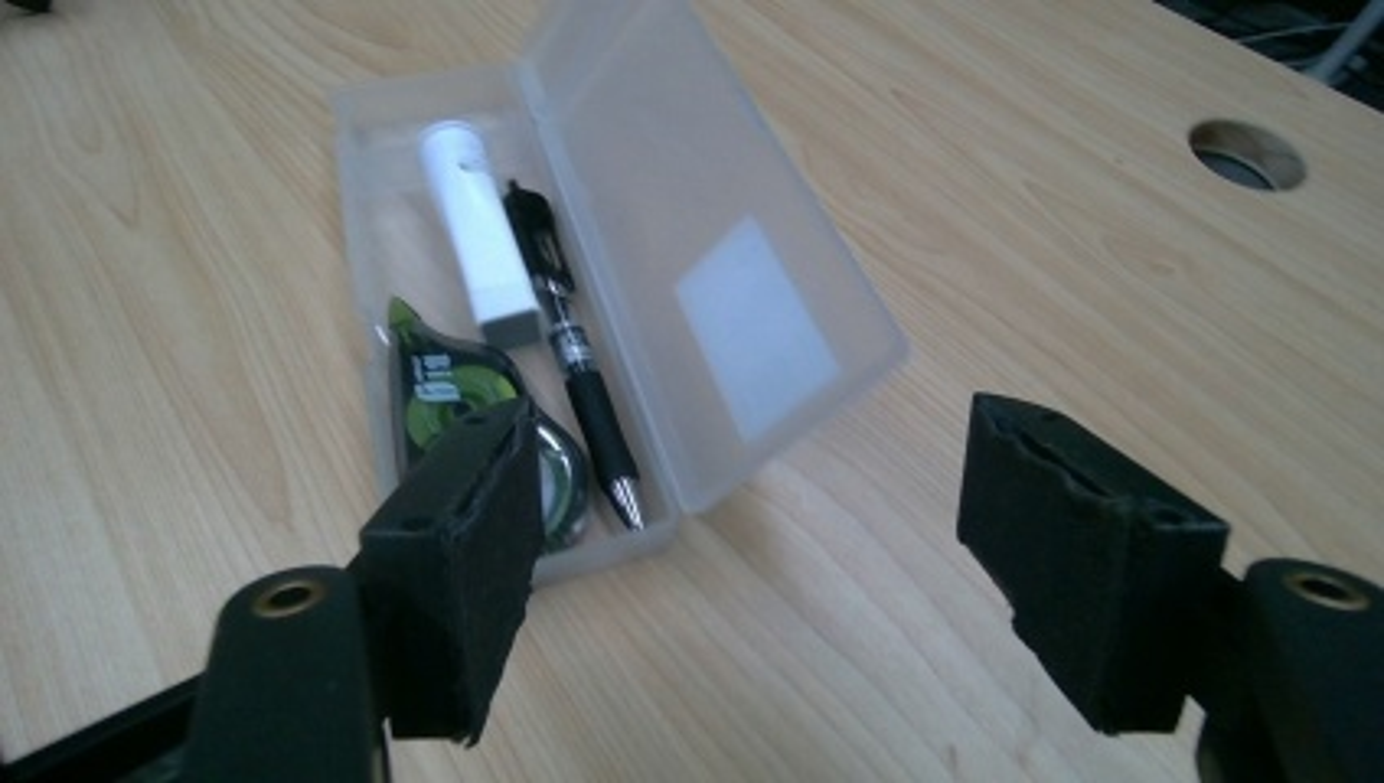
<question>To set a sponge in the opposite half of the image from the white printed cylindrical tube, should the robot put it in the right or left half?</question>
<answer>right</answer>
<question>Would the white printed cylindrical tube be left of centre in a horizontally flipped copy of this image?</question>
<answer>no</answer>
